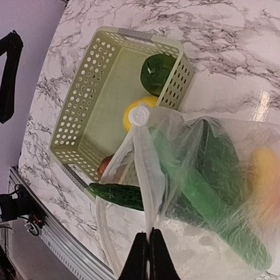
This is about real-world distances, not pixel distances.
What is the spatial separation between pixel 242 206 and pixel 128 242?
0.255m

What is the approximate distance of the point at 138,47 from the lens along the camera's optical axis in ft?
1.206

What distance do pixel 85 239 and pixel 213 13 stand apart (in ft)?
1.934

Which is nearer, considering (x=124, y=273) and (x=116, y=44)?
(x=124, y=273)

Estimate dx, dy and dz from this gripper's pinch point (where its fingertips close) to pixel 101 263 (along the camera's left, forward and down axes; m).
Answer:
(0.100, 0.339, 0.259)

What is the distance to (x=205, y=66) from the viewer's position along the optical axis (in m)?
0.325

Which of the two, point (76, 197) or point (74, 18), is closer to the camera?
point (76, 197)

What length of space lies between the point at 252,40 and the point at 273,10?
0.266 feet

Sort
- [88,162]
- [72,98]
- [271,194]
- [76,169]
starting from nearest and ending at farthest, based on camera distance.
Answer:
[271,194] < [72,98] < [88,162] < [76,169]

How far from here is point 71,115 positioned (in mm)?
419

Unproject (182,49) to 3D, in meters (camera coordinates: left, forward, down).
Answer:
(-0.060, 0.260, -0.127)

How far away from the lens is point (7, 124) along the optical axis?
26.33 inches

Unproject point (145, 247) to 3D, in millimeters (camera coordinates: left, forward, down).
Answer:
(-2, 83, 49)

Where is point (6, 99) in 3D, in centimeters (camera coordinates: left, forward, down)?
(11.5, 14.5, -3.5)

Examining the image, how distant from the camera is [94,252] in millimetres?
447

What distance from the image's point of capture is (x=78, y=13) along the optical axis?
1.772ft

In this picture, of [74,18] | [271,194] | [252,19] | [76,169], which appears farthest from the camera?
[74,18]

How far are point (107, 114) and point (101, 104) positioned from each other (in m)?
0.031

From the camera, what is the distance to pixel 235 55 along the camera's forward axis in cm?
29.6

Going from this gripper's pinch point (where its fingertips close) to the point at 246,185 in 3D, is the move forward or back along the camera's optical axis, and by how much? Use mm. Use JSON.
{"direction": "forward", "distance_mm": 170}

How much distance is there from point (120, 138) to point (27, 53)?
55.2 cm

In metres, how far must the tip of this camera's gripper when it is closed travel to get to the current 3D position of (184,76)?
0.265

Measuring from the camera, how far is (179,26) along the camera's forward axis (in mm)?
353

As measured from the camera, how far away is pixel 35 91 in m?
0.634

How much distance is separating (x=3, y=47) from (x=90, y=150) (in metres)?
0.344

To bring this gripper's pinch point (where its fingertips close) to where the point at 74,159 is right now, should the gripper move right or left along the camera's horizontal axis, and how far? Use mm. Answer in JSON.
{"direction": "left", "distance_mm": 145}
